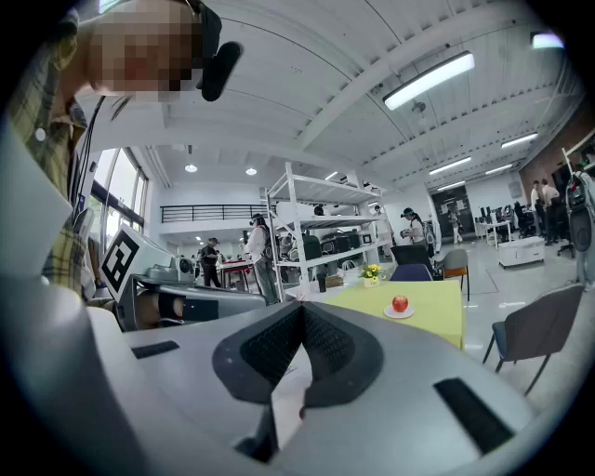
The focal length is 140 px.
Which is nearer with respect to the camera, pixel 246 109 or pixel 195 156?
pixel 246 109

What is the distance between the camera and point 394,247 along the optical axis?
157.7 centimetres

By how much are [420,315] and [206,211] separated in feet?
25.920

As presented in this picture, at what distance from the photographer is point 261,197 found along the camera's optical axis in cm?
756.3

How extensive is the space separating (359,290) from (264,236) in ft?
5.165

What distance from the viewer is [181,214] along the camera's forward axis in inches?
217.37

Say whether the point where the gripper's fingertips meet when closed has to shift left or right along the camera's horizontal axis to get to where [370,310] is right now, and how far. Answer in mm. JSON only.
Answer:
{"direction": "right", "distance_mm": 385}

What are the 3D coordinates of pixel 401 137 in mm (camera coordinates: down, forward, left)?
(-1958, 2118, -1999)

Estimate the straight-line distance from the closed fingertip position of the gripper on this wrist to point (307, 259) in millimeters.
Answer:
1317

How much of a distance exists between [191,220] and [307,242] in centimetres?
691.7

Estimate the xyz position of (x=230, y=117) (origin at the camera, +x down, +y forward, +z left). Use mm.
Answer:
(-1610, 1470, 978)

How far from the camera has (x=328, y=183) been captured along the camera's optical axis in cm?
159.2

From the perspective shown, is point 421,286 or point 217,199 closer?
point 421,286

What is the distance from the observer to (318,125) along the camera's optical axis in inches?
66.58

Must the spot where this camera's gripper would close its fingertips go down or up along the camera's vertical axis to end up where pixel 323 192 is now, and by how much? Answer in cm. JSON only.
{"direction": "up", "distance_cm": 63.8}

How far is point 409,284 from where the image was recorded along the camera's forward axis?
84.9 centimetres

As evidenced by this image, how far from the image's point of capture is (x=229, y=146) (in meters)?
1.737

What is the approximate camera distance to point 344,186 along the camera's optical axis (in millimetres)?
1769

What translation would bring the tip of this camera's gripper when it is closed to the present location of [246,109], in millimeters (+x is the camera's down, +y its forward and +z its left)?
(-1702, 1301, 708)

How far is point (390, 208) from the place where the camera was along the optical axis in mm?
5483

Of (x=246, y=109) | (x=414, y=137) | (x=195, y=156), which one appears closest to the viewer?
(x=246, y=109)

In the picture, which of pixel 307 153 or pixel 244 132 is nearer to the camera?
pixel 244 132

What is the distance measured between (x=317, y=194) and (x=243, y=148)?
134.0 cm

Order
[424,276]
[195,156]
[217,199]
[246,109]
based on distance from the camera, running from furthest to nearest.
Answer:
1. [217,199]
2. [195,156]
3. [246,109]
4. [424,276]

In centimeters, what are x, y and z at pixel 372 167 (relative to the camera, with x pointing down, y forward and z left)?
(-168.7, 312.1, -178.7)

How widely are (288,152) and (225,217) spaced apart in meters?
5.746

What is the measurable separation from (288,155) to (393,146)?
2320 mm
